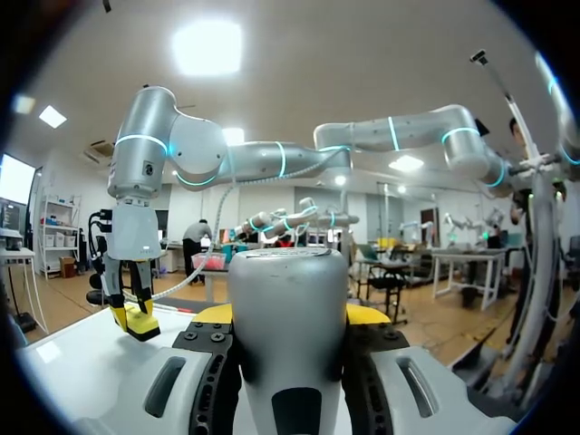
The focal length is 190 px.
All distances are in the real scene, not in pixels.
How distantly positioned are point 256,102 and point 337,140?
6.983ft

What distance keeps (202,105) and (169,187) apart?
10.538ft

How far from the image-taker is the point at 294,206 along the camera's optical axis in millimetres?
5046

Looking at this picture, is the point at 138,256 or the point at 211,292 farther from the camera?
the point at 211,292

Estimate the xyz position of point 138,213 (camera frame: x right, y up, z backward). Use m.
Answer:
(-0.217, 0.015, -0.201)

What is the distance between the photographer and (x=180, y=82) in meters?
1.42

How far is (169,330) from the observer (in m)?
0.29

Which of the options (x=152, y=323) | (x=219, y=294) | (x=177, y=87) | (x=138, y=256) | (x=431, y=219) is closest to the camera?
(x=138, y=256)

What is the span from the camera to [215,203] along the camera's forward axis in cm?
454.9

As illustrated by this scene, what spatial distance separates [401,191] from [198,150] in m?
5.45

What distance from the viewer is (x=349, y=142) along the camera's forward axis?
48.4 centimetres

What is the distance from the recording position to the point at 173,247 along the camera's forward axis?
4.21 meters

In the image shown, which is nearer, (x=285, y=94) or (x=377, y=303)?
(x=285, y=94)

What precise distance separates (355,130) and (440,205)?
19.120ft

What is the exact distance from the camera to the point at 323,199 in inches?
198.49

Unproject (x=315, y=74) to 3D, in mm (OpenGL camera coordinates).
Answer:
(227, 1594, -1581)

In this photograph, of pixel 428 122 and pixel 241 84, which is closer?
pixel 428 122

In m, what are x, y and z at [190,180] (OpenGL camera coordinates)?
(-0.190, 0.080, -0.309)

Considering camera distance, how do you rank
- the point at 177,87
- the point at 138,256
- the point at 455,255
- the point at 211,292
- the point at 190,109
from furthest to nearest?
the point at 455,255
the point at 190,109
the point at 177,87
the point at 211,292
the point at 138,256

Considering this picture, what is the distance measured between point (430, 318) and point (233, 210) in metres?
4.63

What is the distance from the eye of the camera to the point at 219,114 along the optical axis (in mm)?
2206

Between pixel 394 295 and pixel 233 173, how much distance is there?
3026 millimetres

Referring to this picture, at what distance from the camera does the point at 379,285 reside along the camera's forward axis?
2.15m
